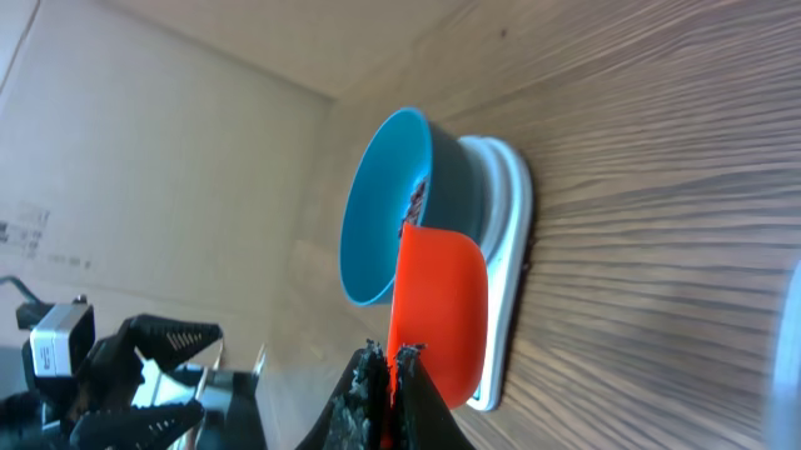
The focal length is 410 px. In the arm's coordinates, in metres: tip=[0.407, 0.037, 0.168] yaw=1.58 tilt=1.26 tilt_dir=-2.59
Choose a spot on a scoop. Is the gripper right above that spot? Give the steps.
Scoop: at (437, 311)
Where the gripper would land: (750, 415)
Offset right in the picture ≈ -0.008 m
Offset up in the picture ≈ 0.020 m
Picture right, in the arm's axes = (cos(yaw), sin(yaw)) = (cos(1.58), sin(1.58)) = (-0.009, 1.000)
Picture up, in the arm's axes = (-sin(yaw), cos(yaw)) = (-1.000, -0.009)
Move = offset right · picture right + offset up · picture up = -0.008 · (-0.009, 1.000) + 0.020 · (-1.000, -0.009) = (-0.020, -0.008) m
New position = tip + move = (0.407, 0.037) + (-0.020, -0.008) = (0.387, 0.029) m
Length of the move = √((-0.020)² + (-0.008)²) = 0.022 m
Lined up (within 0.02 m)? 0.022 ≥ 0.02, so no
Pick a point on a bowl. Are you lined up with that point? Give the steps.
Bowl: at (374, 214)
Where the gripper would land: (750, 415)
Offset right in the picture ≈ -0.232 m
Offset up in the picture ≈ 0.201 m
Picture right, in the arm's axes = (cos(yaw), sin(yaw)) = (cos(1.58), sin(1.58)) = (-0.009, 1.000)
Picture up, in the arm's axes = (-sin(yaw), cos(yaw)) = (-1.000, -0.009)
Move = offset right · picture right + offset up · picture up = -0.232 · (-0.009, 1.000) + 0.201 · (-1.000, -0.009) = (-0.199, -0.234) m
New position = tip + move = (0.407, 0.037) + (-0.199, -0.234) = (0.208, -0.197) m
Length of the move = √((-0.199)² + (-0.234)²) = 0.307 m
Lined up (within 0.02 m)? 0.307 ≥ 0.02, so no
